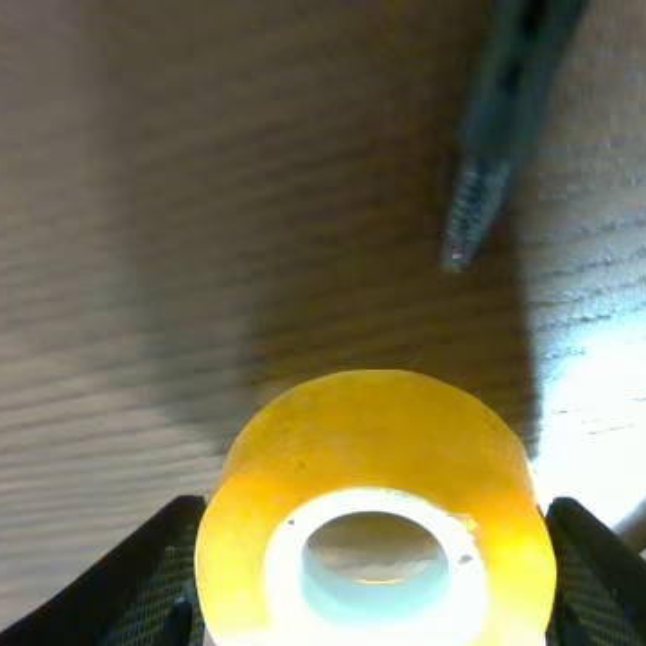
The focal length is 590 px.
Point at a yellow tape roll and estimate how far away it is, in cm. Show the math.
Position in the image: (375, 440)
Endpoints: (209, 508), (537, 508)
Size in the image = 537 - 209 = 328 px
Real size ≈ 4.5 cm
Depth = focal length * real size / size in the image = 590 * 4.5 / 328 = 8.1 cm
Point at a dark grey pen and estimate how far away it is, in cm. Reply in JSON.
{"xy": [532, 29], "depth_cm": 6.9}
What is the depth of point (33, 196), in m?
0.092
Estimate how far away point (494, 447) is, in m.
0.083
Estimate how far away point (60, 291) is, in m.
0.098
